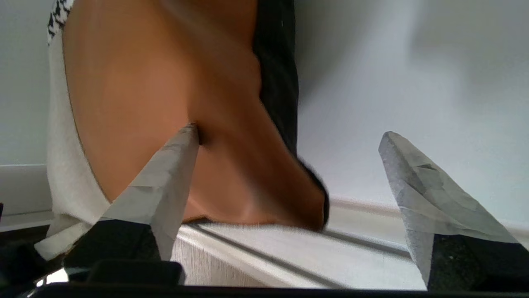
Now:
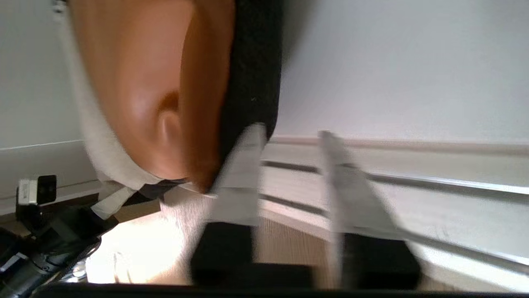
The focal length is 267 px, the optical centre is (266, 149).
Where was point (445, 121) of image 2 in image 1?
hidden
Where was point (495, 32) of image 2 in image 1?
[471, 107]
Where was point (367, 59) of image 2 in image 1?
[347, 117]
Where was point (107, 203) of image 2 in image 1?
[55, 240]
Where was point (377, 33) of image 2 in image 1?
[358, 93]
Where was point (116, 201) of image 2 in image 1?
[66, 238]
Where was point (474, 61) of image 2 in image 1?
[452, 132]
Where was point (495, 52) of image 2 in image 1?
[472, 126]
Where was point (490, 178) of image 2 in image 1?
hidden
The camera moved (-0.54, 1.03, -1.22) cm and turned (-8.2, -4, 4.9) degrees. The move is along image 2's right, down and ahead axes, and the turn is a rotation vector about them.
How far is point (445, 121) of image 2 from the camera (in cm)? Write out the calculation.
Match in image 1: hidden, so can't triangulate
Depth ≈ 16.6 cm
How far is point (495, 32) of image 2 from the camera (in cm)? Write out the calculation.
Match in image 1: (471, 107)
Lens distortion: small
Corrected for the turn = (471, 107) rotated by (8.2, 4, -4.9) degrees = (505, 43)
Shift in y = 43 - 32 = 11 px
Pixels from centre = 43 - 149 = -106 px
Depth = (focal length × move down - pixels from centre × move ahead) / shift = (267 × 1.03 - (-106) × (-1.22)) / 11 = (275.01 - 129.32) / 11 = 145.69 / 11 = 13.2 cm
